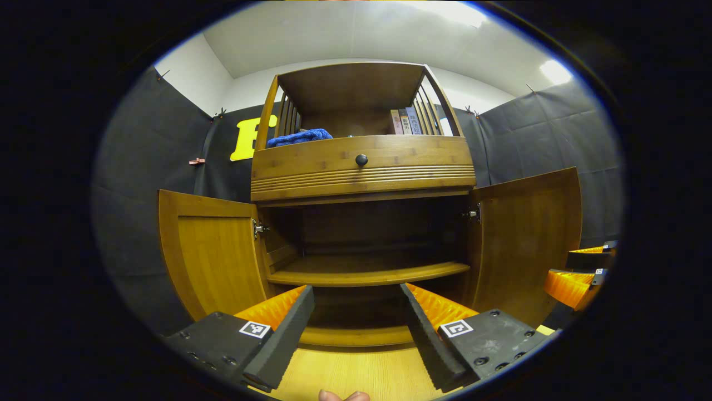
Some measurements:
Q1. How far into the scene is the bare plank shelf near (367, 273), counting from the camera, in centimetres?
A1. 44

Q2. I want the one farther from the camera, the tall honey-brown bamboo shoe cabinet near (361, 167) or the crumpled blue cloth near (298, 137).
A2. crumpled blue cloth

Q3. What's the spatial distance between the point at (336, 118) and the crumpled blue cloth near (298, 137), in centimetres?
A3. 47

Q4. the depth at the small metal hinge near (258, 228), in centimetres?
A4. 39

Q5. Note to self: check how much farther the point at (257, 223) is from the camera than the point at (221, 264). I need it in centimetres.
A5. 16

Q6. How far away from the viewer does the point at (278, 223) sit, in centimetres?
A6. 53

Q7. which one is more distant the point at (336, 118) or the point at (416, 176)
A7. point at (336, 118)

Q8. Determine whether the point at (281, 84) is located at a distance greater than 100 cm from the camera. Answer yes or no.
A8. no

